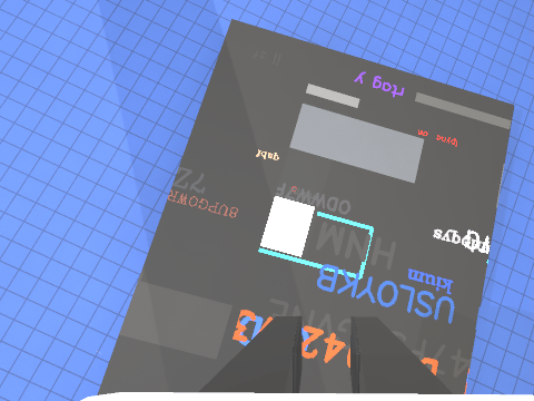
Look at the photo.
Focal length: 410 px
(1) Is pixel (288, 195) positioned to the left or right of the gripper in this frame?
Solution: left
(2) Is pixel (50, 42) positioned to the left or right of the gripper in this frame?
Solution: left
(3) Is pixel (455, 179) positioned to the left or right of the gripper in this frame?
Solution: right
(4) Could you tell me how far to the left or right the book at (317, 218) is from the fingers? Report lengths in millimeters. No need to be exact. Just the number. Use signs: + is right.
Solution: -5
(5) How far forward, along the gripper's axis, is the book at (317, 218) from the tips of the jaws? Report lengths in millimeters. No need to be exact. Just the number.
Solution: 88
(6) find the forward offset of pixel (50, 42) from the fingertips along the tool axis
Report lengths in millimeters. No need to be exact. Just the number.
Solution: 115
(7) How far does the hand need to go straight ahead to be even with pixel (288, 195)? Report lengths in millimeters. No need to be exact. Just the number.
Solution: 90
